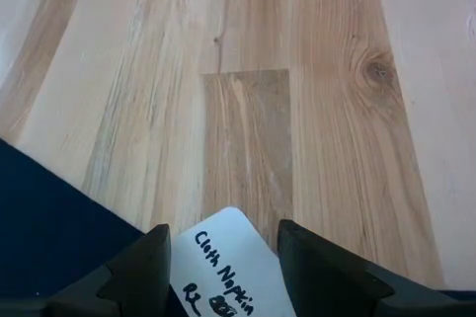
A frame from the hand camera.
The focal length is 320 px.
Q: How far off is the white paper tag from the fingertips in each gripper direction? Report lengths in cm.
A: 0.1 centimeters right; 0.9 centimeters down; 0.7 centimeters back
